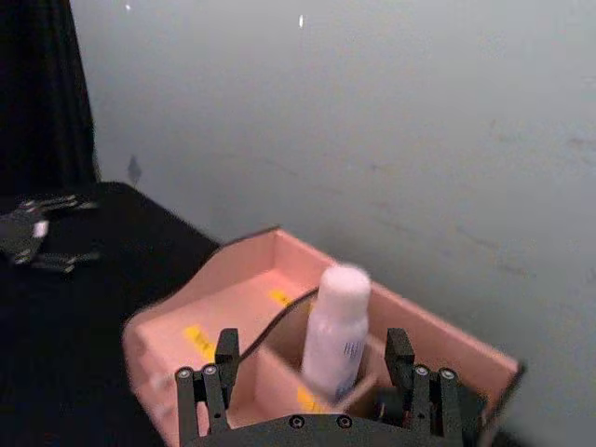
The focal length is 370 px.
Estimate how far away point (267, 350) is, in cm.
30.4
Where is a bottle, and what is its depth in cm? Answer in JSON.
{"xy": [335, 327], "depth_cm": 25.4}
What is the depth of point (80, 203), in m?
0.43
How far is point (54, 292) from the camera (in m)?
0.50
